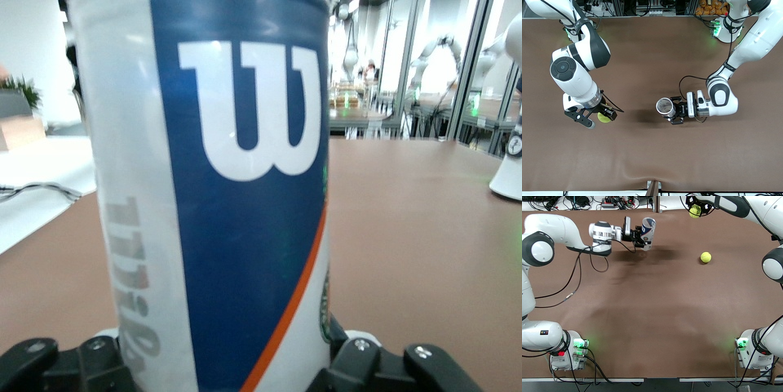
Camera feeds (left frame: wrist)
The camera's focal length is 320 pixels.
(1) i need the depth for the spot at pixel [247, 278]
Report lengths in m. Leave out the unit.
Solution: 0.077
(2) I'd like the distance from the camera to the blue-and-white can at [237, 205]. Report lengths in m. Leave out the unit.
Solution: 0.073
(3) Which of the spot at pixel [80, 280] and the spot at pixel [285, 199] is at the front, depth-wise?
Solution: spot at pixel [285, 199]
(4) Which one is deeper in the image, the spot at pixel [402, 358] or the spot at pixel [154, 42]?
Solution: spot at pixel [402, 358]
